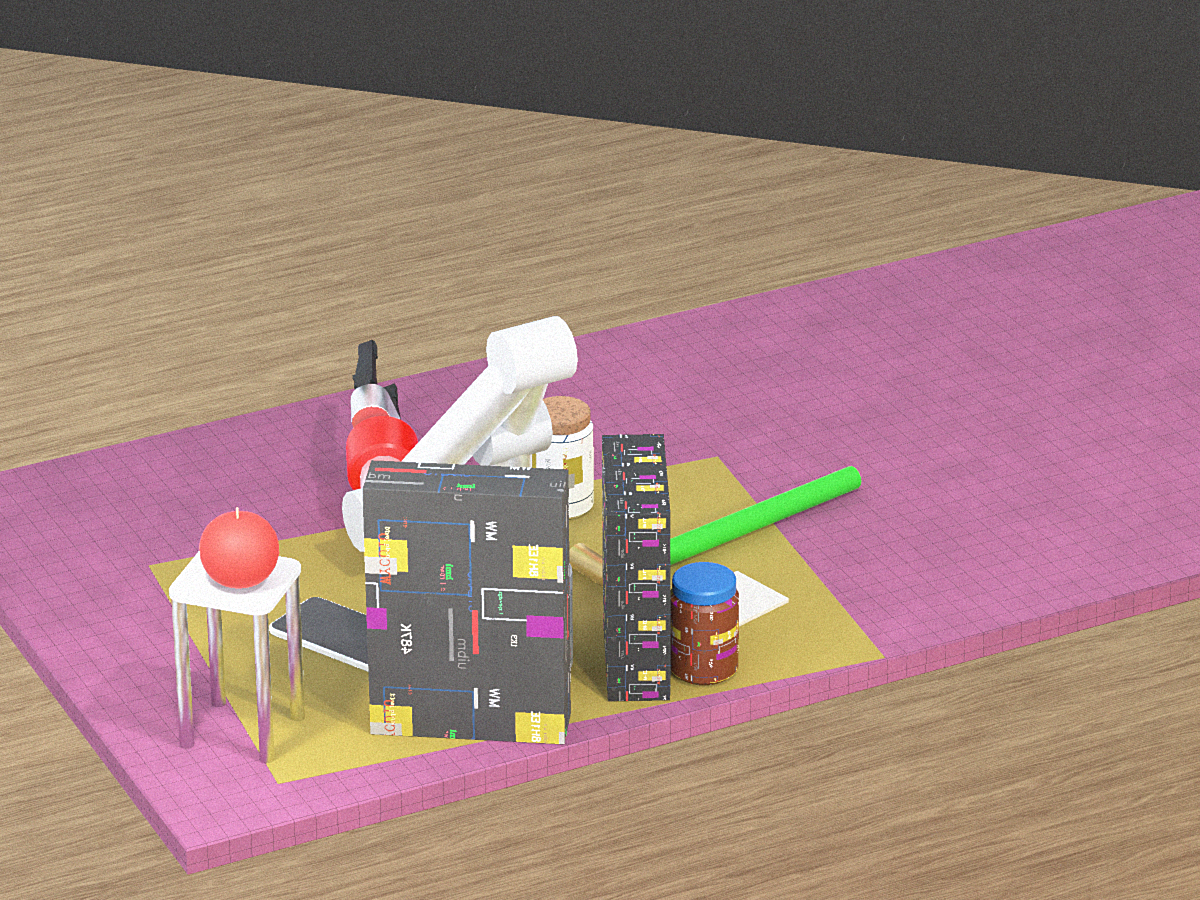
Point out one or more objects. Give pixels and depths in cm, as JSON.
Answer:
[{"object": "jar", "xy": [704, 623], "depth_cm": 463.9}]

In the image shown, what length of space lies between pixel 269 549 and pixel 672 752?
5.881 ft

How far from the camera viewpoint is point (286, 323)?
7.26m

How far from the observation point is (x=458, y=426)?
4758 mm

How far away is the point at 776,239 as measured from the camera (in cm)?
750.5

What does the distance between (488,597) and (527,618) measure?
0.139ft

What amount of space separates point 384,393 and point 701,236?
8.534 ft

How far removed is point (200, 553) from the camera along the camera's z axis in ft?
14.74

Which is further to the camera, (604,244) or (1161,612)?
(604,244)

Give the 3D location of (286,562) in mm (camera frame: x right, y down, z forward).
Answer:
(-299, 107, 4551)

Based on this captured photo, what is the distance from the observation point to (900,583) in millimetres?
4852

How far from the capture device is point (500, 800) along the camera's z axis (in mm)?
6105

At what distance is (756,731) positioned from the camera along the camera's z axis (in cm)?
624.5

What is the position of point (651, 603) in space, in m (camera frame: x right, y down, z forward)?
(0.050, 0.148, 4.602)

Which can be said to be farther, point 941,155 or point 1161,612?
point 941,155

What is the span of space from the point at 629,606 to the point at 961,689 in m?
1.80

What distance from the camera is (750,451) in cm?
509.5
